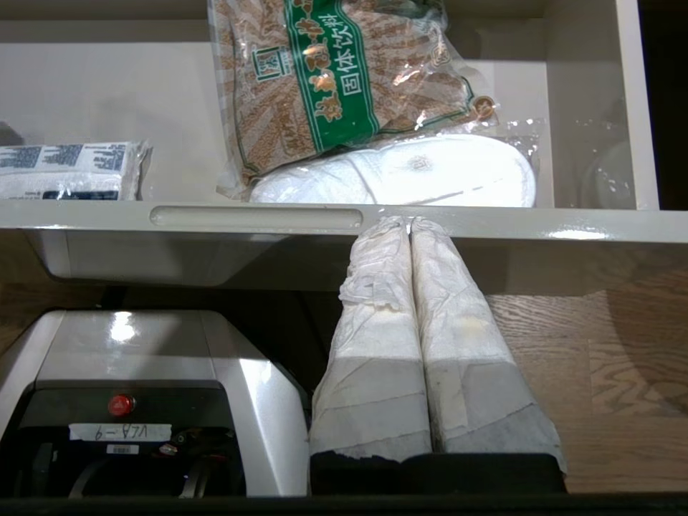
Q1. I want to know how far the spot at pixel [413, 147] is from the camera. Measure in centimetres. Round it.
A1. Roughly 38 centimeters.

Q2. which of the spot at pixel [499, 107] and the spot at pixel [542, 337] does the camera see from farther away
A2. The spot at pixel [542, 337].

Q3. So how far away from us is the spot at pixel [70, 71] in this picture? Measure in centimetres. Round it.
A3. Roughly 48 centimeters.

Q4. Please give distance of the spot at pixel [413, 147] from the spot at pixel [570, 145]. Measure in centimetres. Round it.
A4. Roughly 12 centimeters.

